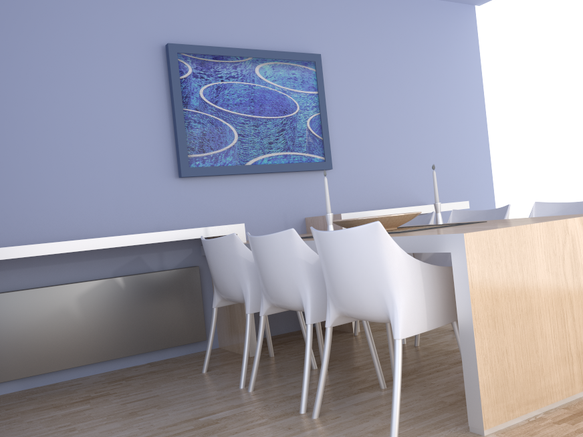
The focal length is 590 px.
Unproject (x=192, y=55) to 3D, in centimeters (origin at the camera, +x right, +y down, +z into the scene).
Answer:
(-68, -112, 406)

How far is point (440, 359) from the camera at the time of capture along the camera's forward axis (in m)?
3.21

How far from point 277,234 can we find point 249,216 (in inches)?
65.8

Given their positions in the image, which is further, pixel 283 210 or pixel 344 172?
pixel 344 172

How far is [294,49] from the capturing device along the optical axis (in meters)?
4.58

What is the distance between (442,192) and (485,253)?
129 inches

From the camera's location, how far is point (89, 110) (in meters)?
3.73

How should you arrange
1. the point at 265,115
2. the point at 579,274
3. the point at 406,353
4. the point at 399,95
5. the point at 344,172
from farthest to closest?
the point at 399,95, the point at 344,172, the point at 265,115, the point at 406,353, the point at 579,274

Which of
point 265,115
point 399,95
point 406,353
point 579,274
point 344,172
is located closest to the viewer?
point 579,274

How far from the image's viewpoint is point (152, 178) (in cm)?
393

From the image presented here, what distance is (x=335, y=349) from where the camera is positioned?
12.1 feet

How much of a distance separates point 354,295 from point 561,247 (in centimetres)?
87

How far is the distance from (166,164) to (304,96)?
4.03ft

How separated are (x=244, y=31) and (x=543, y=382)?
317cm

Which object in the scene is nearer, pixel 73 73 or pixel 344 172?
pixel 73 73

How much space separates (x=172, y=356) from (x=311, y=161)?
1760 mm

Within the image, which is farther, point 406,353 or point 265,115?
point 265,115

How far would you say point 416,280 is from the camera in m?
2.17

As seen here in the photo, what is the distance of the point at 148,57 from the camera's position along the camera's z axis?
3.96 meters

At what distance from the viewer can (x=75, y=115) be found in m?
3.69

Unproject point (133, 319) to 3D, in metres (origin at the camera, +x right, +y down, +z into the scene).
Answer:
(-1.00, 0.64, 3.72)

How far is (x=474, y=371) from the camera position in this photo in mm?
2105

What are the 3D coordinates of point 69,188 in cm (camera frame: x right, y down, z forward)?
(-137, -18, 364)
